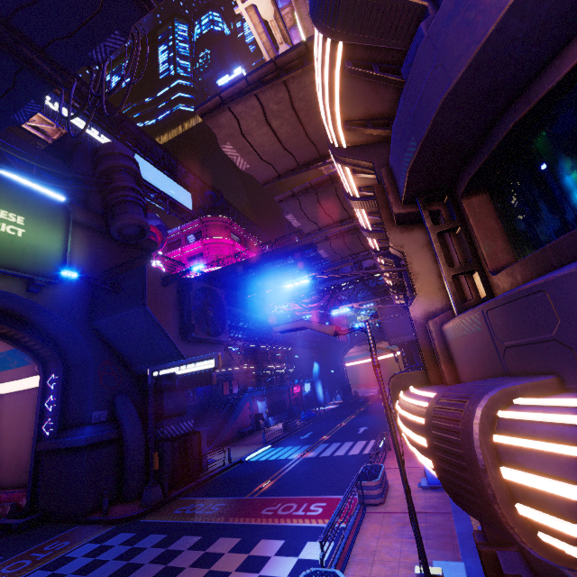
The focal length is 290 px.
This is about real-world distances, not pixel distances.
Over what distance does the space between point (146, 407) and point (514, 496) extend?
23.3m

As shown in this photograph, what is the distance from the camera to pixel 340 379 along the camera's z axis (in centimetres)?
6197

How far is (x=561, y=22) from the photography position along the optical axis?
74.2 inches

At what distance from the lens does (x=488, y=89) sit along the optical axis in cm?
231

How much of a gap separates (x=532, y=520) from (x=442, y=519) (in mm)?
11082

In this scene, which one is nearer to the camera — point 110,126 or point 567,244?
point 567,244

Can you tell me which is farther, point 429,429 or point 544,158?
point 544,158

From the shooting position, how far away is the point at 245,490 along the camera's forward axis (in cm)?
1589

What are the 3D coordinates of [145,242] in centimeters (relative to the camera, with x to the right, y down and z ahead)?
(-1214, -387, 2452)

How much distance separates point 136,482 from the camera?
17125 millimetres

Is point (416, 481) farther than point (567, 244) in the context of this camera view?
Yes

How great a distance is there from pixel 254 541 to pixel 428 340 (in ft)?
37.0

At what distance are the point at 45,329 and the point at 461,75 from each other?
23.7 m

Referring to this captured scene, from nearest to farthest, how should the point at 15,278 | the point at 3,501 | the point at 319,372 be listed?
1. the point at 15,278
2. the point at 3,501
3. the point at 319,372

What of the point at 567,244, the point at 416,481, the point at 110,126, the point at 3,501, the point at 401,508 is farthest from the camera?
the point at 110,126

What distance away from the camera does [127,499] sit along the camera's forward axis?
1666cm

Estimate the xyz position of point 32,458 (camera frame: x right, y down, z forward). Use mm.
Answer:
(-16141, 10732, 18219)

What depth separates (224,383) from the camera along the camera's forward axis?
4616 cm

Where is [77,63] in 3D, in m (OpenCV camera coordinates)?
(-6.73, -7.19, 9.23)

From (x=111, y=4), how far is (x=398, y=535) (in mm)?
17774

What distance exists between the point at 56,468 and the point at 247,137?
21.2m

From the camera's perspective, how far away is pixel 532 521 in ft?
4.67

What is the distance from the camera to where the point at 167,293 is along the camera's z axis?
742 inches
